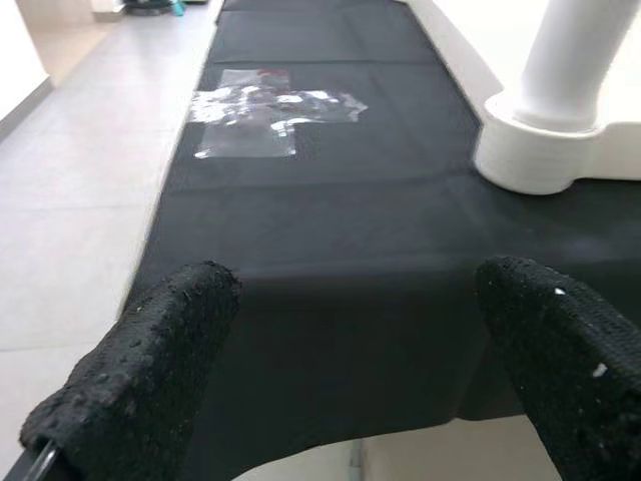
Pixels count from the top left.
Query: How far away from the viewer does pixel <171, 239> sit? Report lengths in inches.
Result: ~7.4 inches
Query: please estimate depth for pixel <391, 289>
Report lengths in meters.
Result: ~0.181 meters
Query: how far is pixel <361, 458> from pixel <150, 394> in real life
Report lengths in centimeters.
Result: ~82.1 centimeters
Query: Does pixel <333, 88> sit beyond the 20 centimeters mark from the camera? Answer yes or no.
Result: yes
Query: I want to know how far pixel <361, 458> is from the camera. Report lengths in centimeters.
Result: ~78.5 centimeters
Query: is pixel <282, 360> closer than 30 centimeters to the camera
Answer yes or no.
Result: yes
